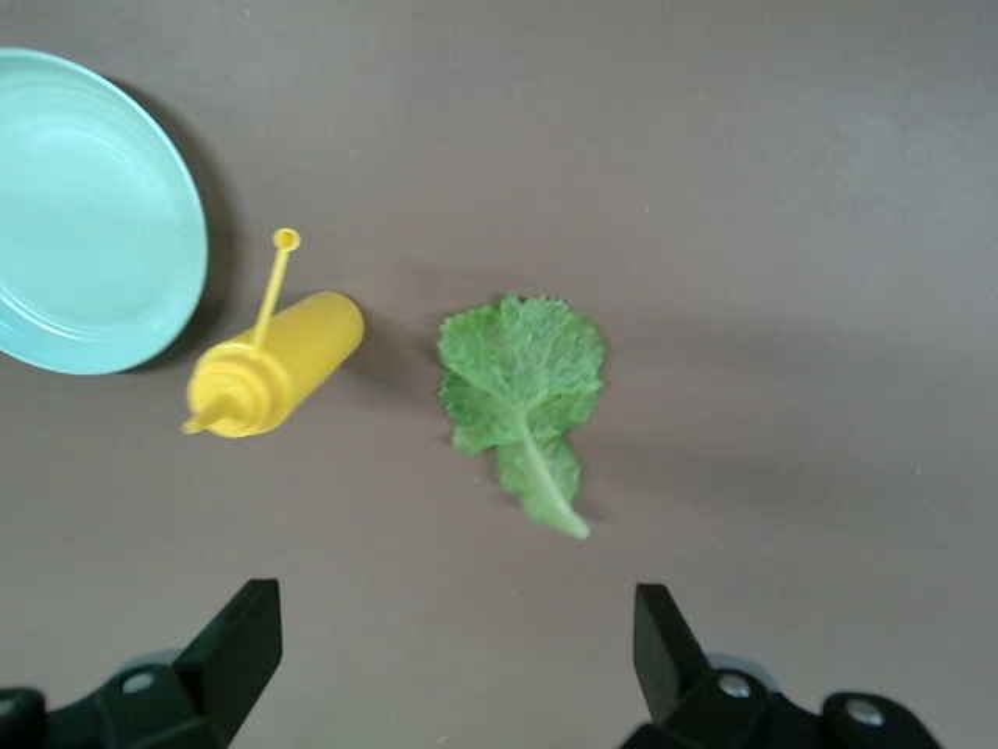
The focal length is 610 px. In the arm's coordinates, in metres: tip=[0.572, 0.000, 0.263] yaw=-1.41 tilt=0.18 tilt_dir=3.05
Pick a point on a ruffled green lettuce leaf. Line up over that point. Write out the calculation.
Ruffled green lettuce leaf: pixel (521, 384)
Where the gripper would land: (499, 360)
Offset right in the image ≈ 0.015 m
Offset up in the image ≈ -0.017 m
Image right, in the arm's axes = (cos(yaw), sin(yaw)) = (cos(-1.41), sin(-1.41)) = (0.160, -0.987)
Image up, in the arm's axes = (-sin(yaw), cos(yaw)) = (0.987, 0.160)
Move = offset right · image right + offset up · image up = 0.015 · (0.160, -0.987) + (-0.017) · (0.987, 0.160) = (-0.014, -0.018) m
New position = tip + move = (0.572, 0.000) + (-0.014, -0.018) = (0.558, -0.018) m
Length of the move = √((-0.014)² + (-0.018)²) = 0.023 m
Lined up before moving (within 0.02 m)? 0.023 ≥ 0.02, so no
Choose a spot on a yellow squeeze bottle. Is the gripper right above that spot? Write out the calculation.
Yellow squeeze bottle: pixel (275, 367)
Where the gripper would land: (499, 360)
Offset right in the image ≈ -0.101 m
Offset up in the image ≈ 0.028 m
Image right, in the arm's axes = (cos(yaw), sin(yaw)) = (cos(-1.41), sin(-1.41)) = (0.160, -0.987)
Image up, in the arm's axes = (-sin(yaw), cos(yaw)) = (0.987, 0.160)
Move = offset right · image right + offset up · image up = -0.101 · (0.160, -0.987) + 0.028 · (0.987, 0.160) = (0.011, 0.104) m
New position = tip + move = (0.572, 0.000) + (0.011, 0.104) = (0.583, 0.104) m
Length of the move = √(0.011² + 0.104²) = 0.105 m
Lined up (within 0.02 m)? 0.105 ≥ 0.02, so no
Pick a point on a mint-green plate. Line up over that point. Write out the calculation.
Mint-green plate: pixel (77, 219)
Where the gripper would land: (499, 360)
Offset right in the image ≈ -0.280 m
Offset up in the image ≈ 0.093 m
Image right, in the arm's axes = (cos(yaw), sin(yaw)) = (cos(-1.41), sin(-1.41)) = (0.160, -0.987)
Image up, in the arm's axes = (-sin(yaw), cos(yaw)) = (0.987, 0.160)
Move = offset right · image right + offset up · image up = -0.280 · (0.160, -0.987) + 0.093 · (0.987, 0.160) = (0.047, 0.291) m
New position = tip + move = (0.572, 0.000) + (0.047, 0.291) = (0.619, 0.291) m
Length of the move = √(0.047² + 0.291²) = 0.295 m
Lined up before moving (within 0.02 m)? 0.295 ≥ 0.02, so no
